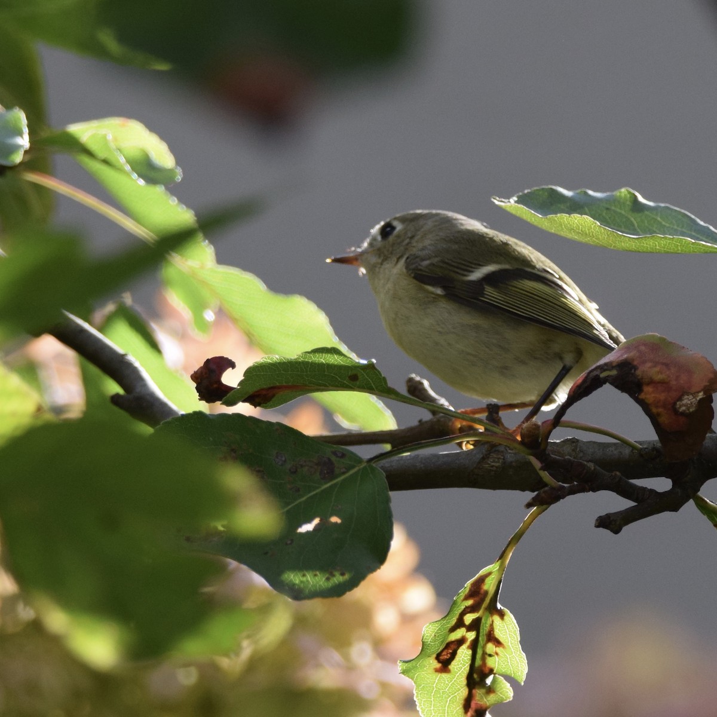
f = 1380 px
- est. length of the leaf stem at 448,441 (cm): 3.8
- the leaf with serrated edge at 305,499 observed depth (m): 0.303
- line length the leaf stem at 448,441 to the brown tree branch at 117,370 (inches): 3.5
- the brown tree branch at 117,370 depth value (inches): 14.0
